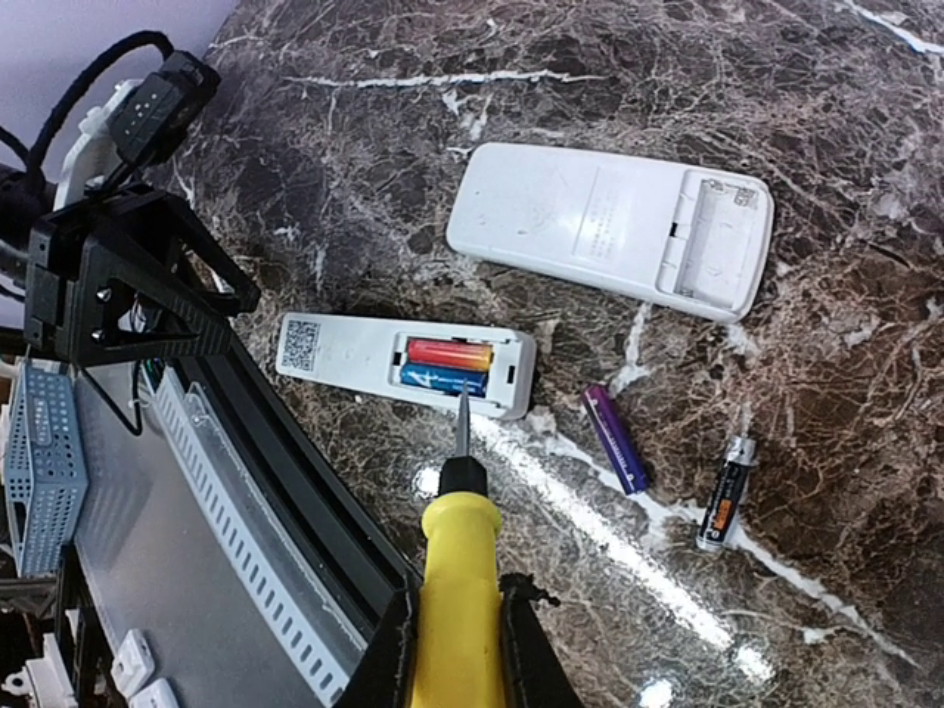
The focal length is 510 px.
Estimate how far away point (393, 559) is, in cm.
23.5
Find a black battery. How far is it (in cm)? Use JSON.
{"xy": [726, 494], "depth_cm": 15.1}
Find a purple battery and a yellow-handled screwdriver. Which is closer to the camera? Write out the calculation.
Purple battery: at (615, 437), depth ≈ 17.6 cm
Yellow-handled screwdriver: at (459, 567), depth ≈ 9.4 cm
Depths: 9.4 < 17.6
Answer: yellow-handled screwdriver
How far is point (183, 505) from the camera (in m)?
0.356
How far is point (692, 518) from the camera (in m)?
0.164
